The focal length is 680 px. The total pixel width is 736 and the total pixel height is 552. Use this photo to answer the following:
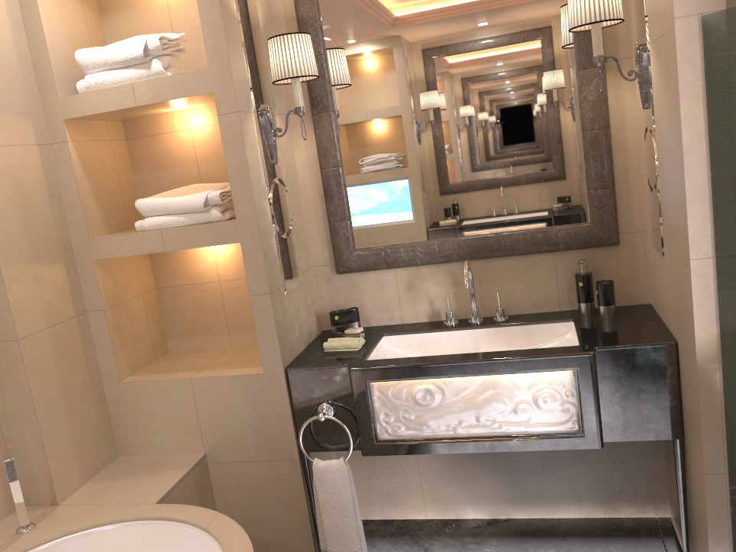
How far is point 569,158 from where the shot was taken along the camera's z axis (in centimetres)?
255

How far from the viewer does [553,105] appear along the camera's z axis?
2.52 metres

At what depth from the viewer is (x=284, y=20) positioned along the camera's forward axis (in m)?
2.70

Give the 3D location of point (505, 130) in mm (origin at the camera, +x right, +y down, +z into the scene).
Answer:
(523, -553, 2579)

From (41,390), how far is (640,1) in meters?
2.37

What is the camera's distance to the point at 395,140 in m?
2.68

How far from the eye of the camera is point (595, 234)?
256 cm

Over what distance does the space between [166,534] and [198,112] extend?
159cm

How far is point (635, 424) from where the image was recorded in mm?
2219

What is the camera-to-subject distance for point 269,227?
8.09 ft

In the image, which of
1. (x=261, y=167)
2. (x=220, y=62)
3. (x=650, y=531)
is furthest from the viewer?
(x=650, y=531)

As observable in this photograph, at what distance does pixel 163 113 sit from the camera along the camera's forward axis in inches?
108

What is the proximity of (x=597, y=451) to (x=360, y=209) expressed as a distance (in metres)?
1.35

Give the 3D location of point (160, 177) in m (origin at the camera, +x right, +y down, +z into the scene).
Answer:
(-0.87, -0.41, 2.83)

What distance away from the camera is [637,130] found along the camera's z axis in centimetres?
249

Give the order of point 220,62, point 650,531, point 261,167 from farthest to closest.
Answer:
point 650,531 → point 261,167 → point 220,62

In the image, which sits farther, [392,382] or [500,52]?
[500,52]

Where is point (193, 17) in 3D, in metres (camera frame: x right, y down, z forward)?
(-0.69, -1.02, 2.66)

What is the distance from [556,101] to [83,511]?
7.25 ft

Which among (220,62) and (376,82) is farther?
(376,82)

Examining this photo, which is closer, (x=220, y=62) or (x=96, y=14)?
(x=220, y=62)

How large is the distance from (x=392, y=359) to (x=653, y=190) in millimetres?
1062

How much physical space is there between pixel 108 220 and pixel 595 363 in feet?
6.19
